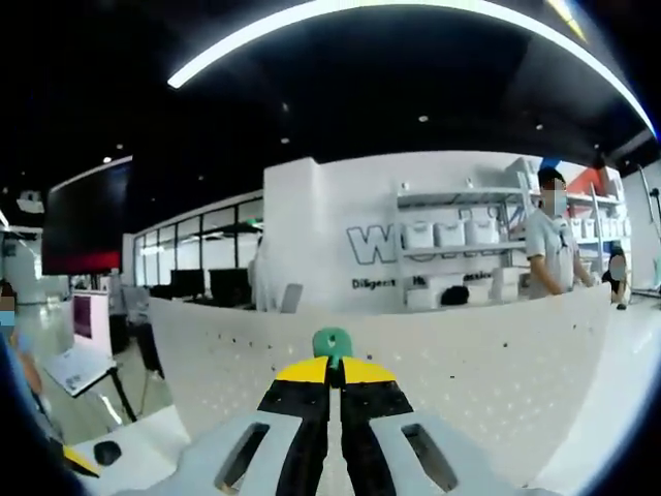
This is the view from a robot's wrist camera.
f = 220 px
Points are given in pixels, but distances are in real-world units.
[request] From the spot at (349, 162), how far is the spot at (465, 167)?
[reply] 5.1 ft
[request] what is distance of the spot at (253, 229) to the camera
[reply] 12.0 ft
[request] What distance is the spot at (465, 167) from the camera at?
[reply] 7.5 ft
